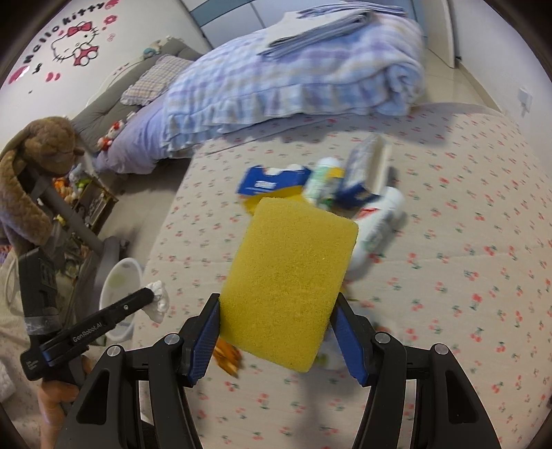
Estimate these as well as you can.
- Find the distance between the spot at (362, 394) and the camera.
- Close to 5.9 inches.
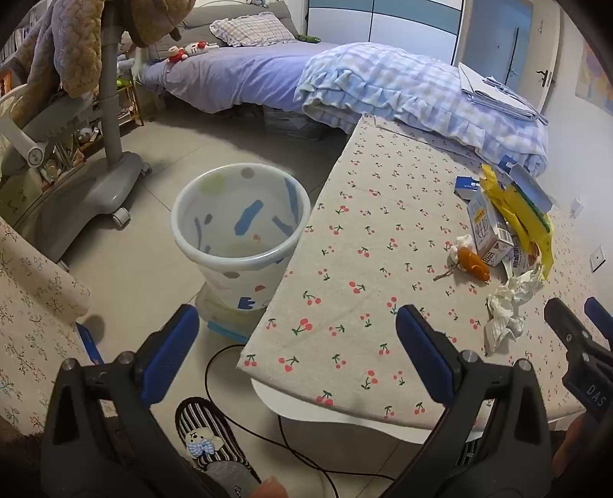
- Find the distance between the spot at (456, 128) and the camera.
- Close to 15.2 inches.
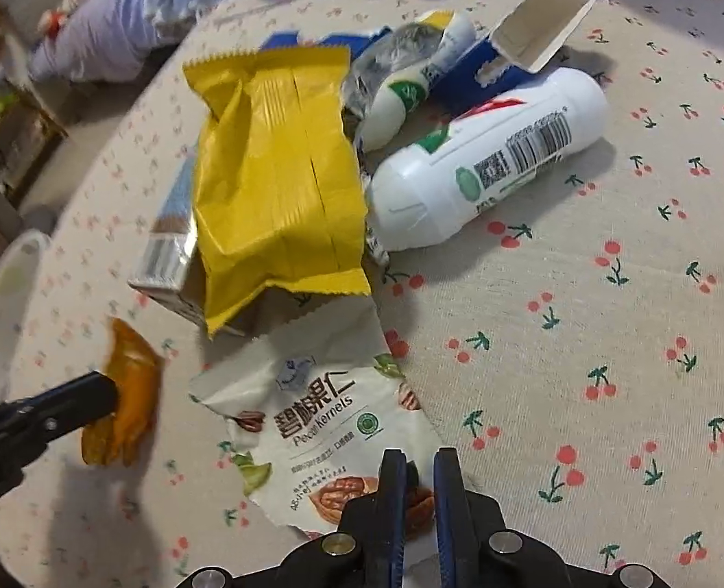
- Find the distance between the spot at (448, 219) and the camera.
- Close to 5.9 inches.
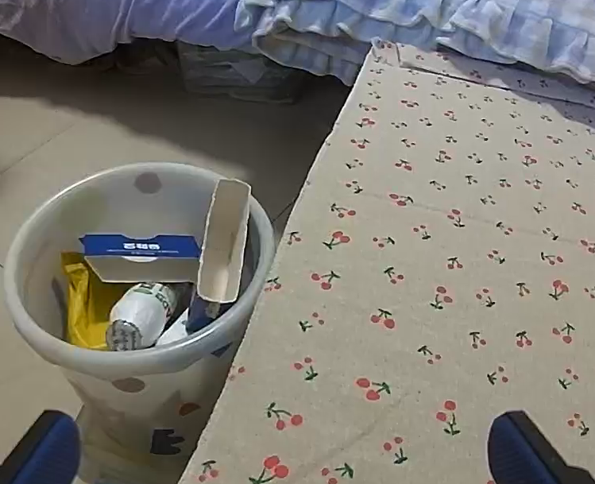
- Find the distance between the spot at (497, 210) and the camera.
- Close to 13.4 inches.
